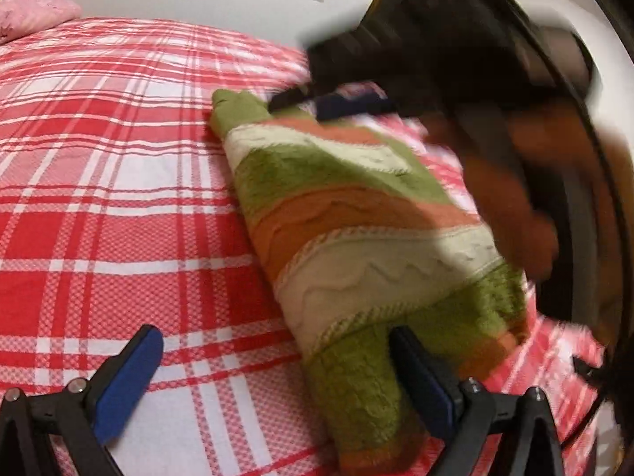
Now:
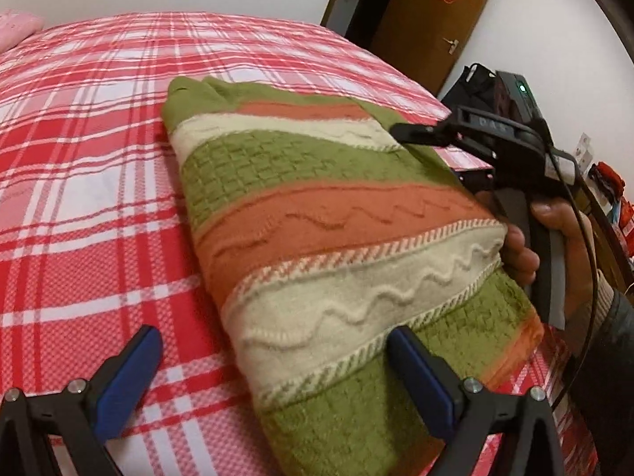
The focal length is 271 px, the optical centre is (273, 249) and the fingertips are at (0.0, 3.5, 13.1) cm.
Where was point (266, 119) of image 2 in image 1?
[302, 137]
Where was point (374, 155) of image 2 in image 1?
[386, 175]
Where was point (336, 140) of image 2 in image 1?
[354, 161]
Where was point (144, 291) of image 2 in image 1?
[202, 261]
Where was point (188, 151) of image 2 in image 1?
[242, 155]
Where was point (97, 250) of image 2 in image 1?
[157, 220]
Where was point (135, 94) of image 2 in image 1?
[184, 96]
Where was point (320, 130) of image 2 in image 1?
[343, 152]
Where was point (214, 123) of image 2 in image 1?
[260, 134]
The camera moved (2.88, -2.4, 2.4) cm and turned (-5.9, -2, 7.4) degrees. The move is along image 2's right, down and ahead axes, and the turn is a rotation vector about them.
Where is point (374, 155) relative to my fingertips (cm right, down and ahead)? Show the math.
Same point in image 1: (386, 175)
Lens distortion: too large to triangulate
Depth ~ 17.1 cm
Right of the camera ~ 7.0 cm
Down from the camera ~ -6.6 cm
From the fingertips = (right, down, depth) - fingertips = (7.0, -6.6, 17.1) - (0.0, 3.5, 13.1) = (7.0, -10.1, 4.0) cm
Between the fingers? no
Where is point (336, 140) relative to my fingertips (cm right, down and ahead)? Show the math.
Same point in image 1: (354, 161)
Lens distortion: too large to triangulate
Depth ~ 17.0 cm
Right of the camera ~ 4.3 cm
Down from the camera ~ -7.4 cm
From the fingertips = (right, down, depth) - fingertips = (4.3, -7.4, 17.0) - (0.0, 3.5, 13.1) = (4.3, -10.9, 3.9) cm
Between the fingers? no
